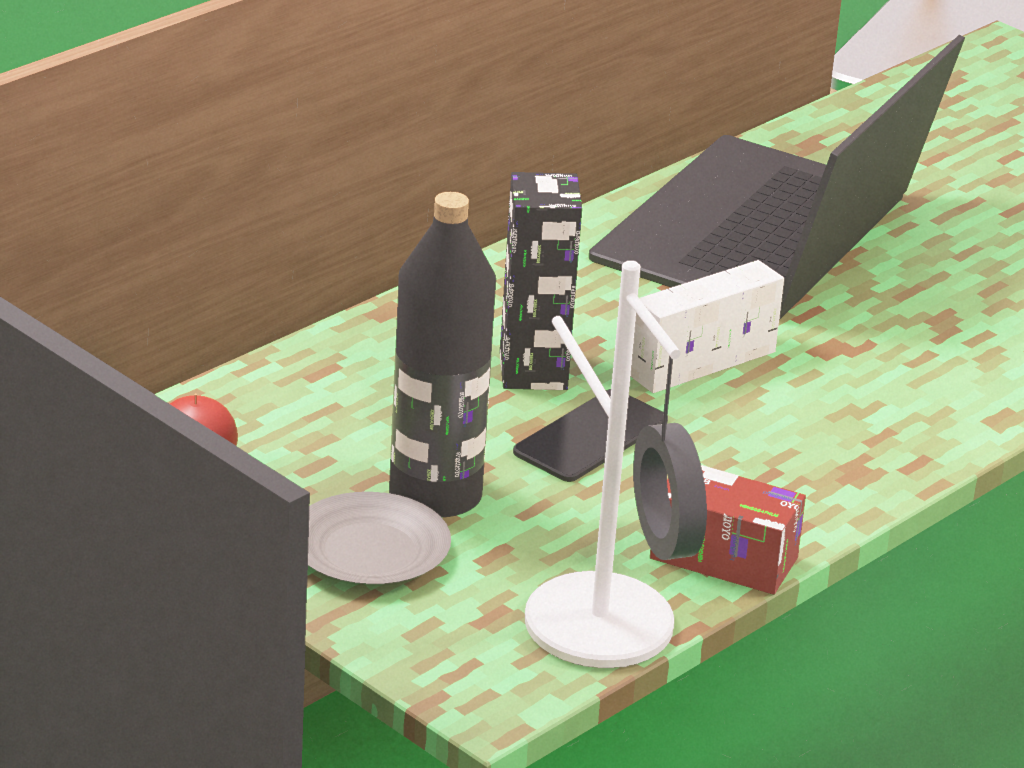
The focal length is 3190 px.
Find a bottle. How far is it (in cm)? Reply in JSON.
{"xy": [443, 365], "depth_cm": 286.2}
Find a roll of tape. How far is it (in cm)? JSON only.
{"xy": [686, 489], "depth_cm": 258.5}
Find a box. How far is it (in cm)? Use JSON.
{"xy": [709, 325], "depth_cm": 315.8}
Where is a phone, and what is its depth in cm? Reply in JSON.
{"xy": [582, 438], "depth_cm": 306.4}
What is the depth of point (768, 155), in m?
3.58
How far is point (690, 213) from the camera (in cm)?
345.2
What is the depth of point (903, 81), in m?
3.79
